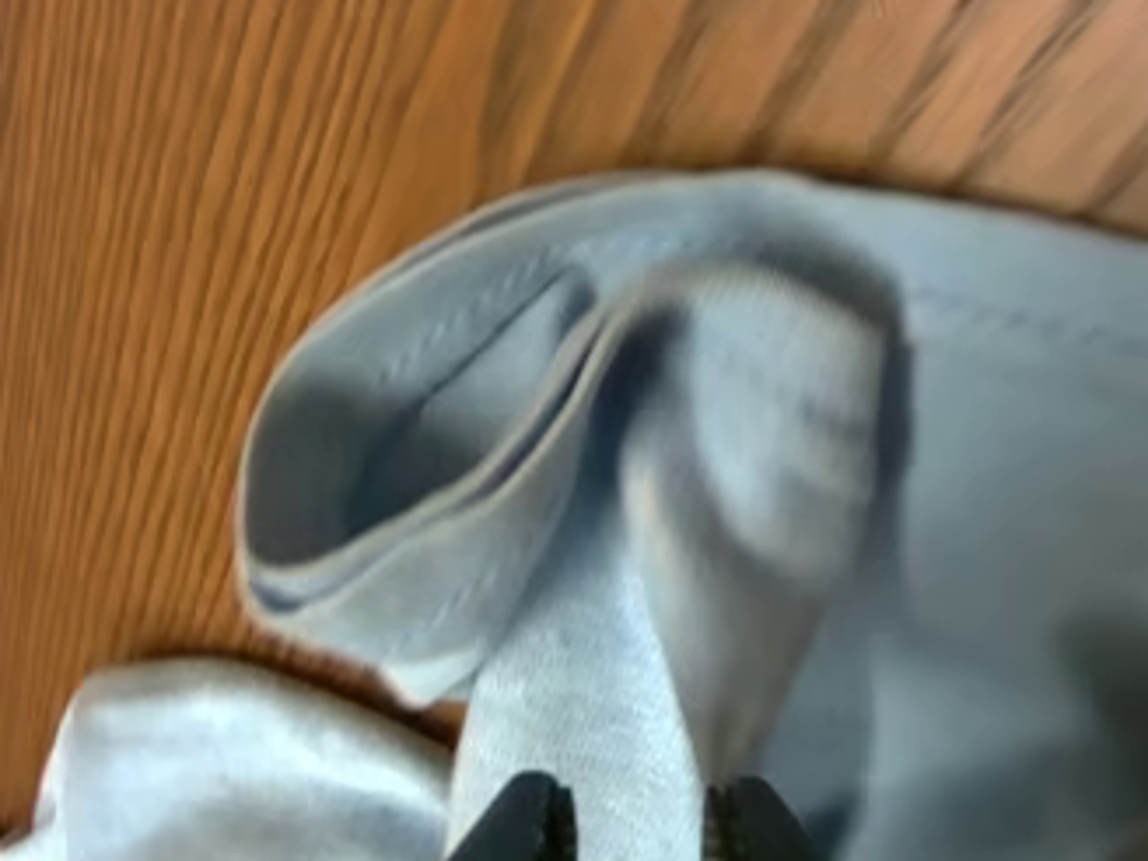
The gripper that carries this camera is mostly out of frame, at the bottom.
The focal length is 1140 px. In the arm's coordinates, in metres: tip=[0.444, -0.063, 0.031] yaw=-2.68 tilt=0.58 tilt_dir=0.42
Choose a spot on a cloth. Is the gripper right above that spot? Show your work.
Cloth: pixel (981, 516)
Where the gripper would land: (798, 655)
Offset right in the picture ≈ 0.015 m
Offset up in the picture ≈ 0.019 m
Picture right, in the arm's axes = (cos(yaw), sin(yaw)) = (cos(-2.68), sin(-2.68)) = (-0.895, -0.445)
Picture up, in the arm's axes = (-sin(yaw), cos(yaw)) = (0.445, -0.895)
Move = offset right × picture right + offset up × picture up = 0.015 × (-0.895, -0.445) + 0.019 × (0.445, -0.895) = (-0.005, -0.024) m
Goal = tip + move = (0.444, -0.063) + (-0.005, -0.024) = (0.439, -0.087) m
Length of the move = √((-0.005)² + (-0.024)²) = 0.025 m
Lined up (within 0.02 m)? 0.025 ≥ 0.02, so no
